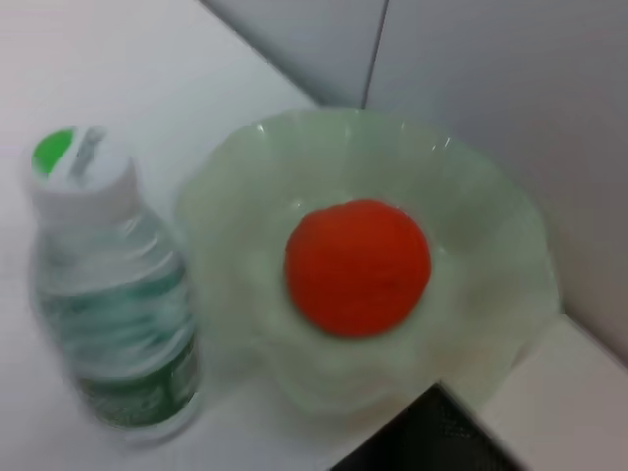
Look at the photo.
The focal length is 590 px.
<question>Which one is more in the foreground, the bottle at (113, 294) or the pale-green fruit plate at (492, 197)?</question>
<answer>the bottle</answer>
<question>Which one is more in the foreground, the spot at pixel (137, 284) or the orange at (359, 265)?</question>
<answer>the spot at pixel (137, 284)</answer>
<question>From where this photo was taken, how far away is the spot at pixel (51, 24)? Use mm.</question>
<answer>approx. 518 mm</answer>
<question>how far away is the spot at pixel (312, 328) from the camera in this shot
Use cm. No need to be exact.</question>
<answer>approx. 35 cm</answer>
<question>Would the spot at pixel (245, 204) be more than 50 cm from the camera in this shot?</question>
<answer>no</answer>
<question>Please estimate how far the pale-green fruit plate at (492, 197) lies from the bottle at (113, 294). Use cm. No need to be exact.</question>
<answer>approx. 25 cm</answer>
